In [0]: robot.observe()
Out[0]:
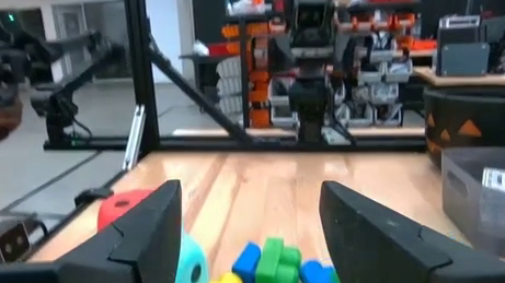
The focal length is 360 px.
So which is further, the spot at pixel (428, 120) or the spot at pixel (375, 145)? The spot at pixel (375, 145).
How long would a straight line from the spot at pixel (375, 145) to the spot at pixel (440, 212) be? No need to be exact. 10 in.
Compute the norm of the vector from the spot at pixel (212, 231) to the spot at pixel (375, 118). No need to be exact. 77 in.
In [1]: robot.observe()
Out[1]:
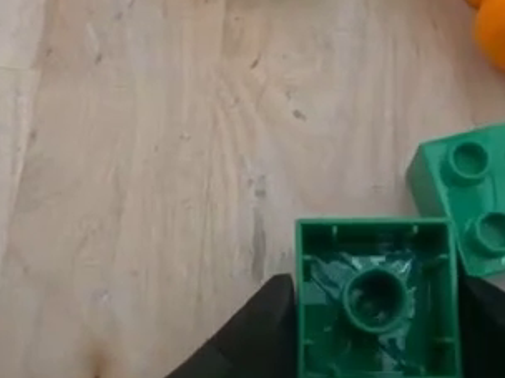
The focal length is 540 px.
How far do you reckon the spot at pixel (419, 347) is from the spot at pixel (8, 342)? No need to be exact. 4 in.
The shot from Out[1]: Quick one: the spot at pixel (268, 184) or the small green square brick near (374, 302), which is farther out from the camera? The spot at pixel (268, 184).
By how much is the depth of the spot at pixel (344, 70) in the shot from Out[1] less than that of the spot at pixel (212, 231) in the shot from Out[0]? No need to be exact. 13 in.
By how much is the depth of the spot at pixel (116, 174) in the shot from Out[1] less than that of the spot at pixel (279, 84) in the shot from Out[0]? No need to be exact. 93 in.
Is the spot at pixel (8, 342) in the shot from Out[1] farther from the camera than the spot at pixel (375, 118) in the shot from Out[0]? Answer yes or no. No.
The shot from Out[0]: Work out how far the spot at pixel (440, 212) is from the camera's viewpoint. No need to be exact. 20 in.
